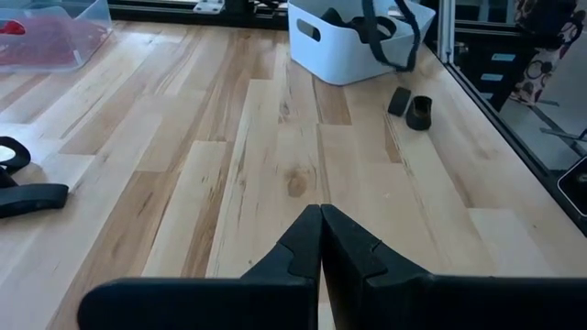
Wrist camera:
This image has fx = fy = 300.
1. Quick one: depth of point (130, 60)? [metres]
Approximately 0.437 metres.
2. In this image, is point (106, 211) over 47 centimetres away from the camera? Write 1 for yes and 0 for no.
0
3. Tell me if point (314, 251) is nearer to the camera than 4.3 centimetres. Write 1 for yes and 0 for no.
0
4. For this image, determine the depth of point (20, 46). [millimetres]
I'd estimate 370 millimetres.
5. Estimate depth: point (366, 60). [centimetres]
Estimated at 40.6 centimetres.
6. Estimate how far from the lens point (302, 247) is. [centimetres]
About 7.1 centimetres.
